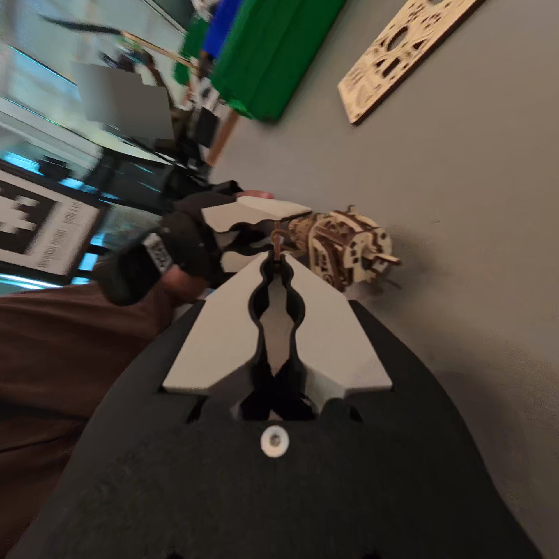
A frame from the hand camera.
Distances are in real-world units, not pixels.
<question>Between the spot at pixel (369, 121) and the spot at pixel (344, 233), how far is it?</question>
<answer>A straight line from the spot at pixel (344, 233) to the spot at pixel (369, 121) would be 15.0 cm long.</answer>
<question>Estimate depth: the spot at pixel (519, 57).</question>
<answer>In camera coordinates, the spot at pixel (519, 57) has a depth of 13.3 cm.</answer>
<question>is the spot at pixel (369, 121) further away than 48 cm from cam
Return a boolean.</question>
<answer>False</answer>
